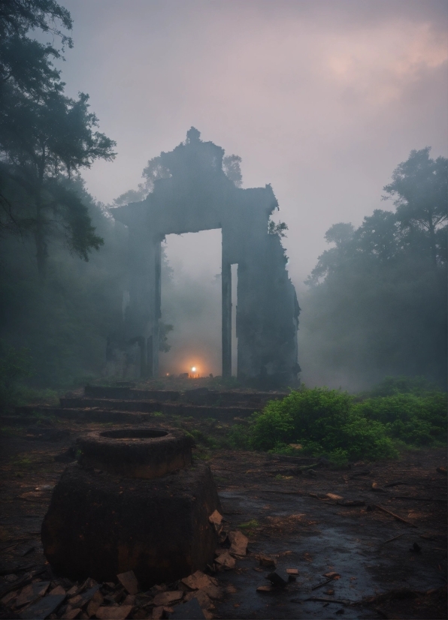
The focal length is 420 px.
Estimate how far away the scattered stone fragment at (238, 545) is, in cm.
351.2
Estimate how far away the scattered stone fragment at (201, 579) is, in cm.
283.8
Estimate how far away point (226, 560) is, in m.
3.191
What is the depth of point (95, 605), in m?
2.525
